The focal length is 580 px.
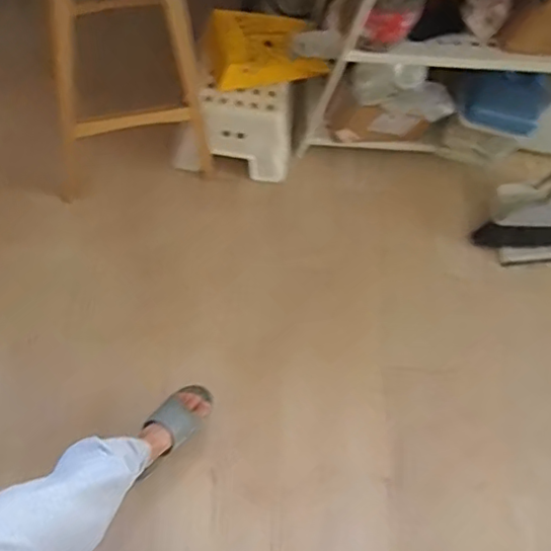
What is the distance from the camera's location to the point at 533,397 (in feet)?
5.888

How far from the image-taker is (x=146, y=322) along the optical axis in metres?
1.682

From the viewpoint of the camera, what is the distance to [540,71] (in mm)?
1542

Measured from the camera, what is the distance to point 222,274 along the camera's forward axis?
173.4 cm

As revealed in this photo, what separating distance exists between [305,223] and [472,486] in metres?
0.849

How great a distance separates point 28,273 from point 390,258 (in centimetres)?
109.3

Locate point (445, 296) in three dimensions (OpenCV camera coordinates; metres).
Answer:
(0.478, 0.063, 1.844)

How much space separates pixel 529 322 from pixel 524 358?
0.338 feet

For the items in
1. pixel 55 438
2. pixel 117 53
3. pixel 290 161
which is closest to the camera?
pixel 55 438

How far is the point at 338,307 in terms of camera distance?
5.803 feet

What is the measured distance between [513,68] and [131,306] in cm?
115.4

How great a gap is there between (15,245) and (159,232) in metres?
0.439

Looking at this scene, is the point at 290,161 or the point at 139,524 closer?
the point at 139,524

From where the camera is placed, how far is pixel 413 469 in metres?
1.654

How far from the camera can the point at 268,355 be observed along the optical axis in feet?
5.397

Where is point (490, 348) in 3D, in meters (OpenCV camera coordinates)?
(0.594, 0.212, 1.820)

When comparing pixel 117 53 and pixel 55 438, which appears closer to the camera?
pixel 55 438

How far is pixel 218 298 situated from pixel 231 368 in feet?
0.690

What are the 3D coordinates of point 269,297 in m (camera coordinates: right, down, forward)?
(-0.026, 0.065, 1.724)

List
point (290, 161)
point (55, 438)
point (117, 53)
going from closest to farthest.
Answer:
point (55, 438) < point (117, 53) < point (290, 161)

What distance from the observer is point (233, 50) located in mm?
1557

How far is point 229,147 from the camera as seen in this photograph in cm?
169.1
